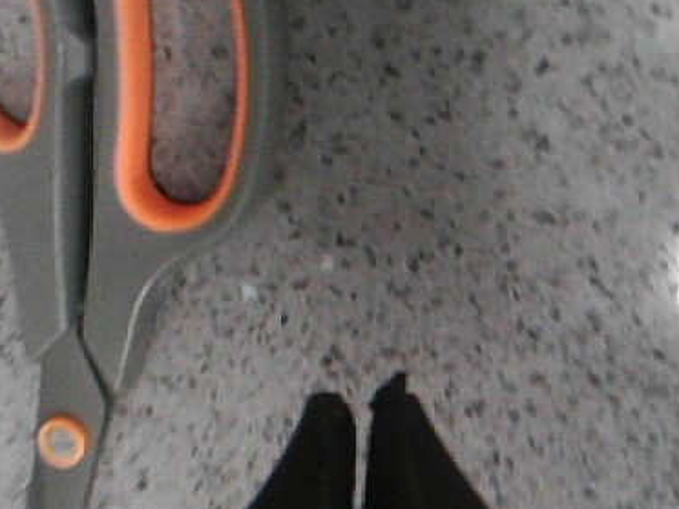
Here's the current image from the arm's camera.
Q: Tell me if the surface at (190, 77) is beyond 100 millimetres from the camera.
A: yes
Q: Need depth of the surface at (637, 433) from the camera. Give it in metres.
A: 0.17 metres
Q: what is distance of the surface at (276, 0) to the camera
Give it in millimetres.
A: 152 millimetres
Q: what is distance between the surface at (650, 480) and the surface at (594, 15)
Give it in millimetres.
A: 88 millimetres
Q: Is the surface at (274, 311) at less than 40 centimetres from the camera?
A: yes
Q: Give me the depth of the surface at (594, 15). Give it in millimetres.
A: 146 millimetres
